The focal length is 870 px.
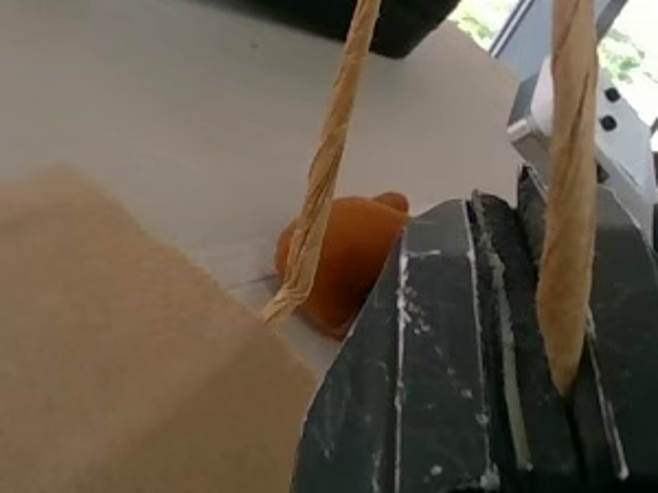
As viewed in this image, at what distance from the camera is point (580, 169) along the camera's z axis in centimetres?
6.6

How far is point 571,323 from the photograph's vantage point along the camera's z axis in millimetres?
64

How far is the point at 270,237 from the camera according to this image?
1.266ft

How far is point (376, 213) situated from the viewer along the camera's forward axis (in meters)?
0.352

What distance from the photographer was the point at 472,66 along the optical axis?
2.570ft

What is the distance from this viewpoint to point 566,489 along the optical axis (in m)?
0.059

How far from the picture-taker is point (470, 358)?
0.207 feet

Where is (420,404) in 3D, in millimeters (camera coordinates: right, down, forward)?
(6, 11, 61)

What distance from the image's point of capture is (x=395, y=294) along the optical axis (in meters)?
0.071

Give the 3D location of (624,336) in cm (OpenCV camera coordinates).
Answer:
(2.2, 0.7, 6.3)

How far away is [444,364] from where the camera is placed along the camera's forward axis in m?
0.063

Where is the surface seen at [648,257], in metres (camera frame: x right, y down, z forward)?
(0.027, 0.001, 0.070)
